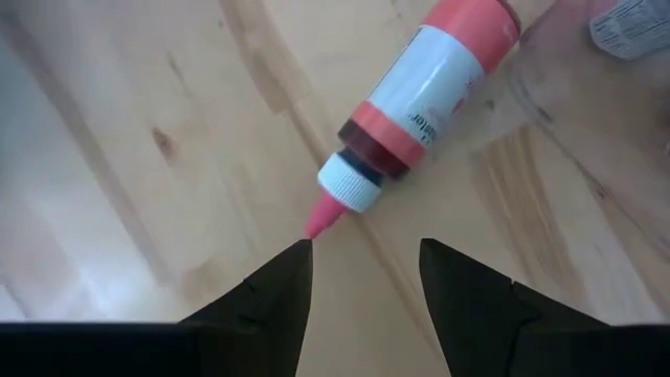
Question: Taking error as where the robot ended minus where it should be, in image x increasing rightward: if it should be at the white cap at (354,192) but ended at the small bottle at (466,37), is the error positive or negative?
A. positive
B. negative
Answer: A

Question: With y measured upward from the image's bottom edge, which of the small bottle at (466,37) or the white cap at (354,192) comes first when sorting by y ascending?
A. the small bottle
B. the white cap
Answer: B

Question: The small bottle at (466,37) lands on which side, right or left, if the image is flipped side-to-side?
A. left
B. right
Answer: A

